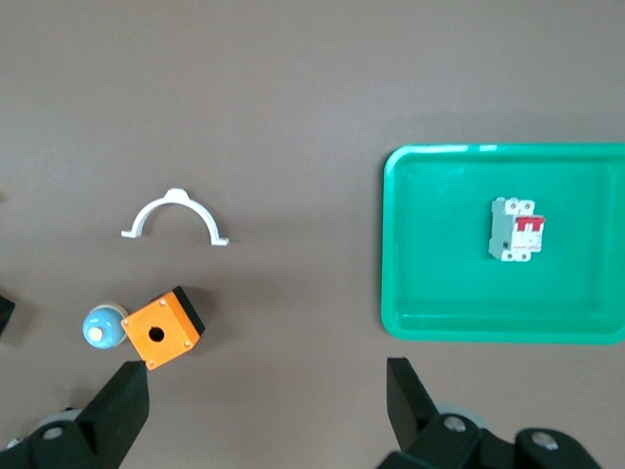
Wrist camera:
[request] What lateral offset separates the white clip at pixel column 176, row 196 from the gripper's fingertips?
[reply] 14.8cm to the left
[request] What's the camera's distance to the white clip at pixel column 176, row 196?
[reply] 56.4cm
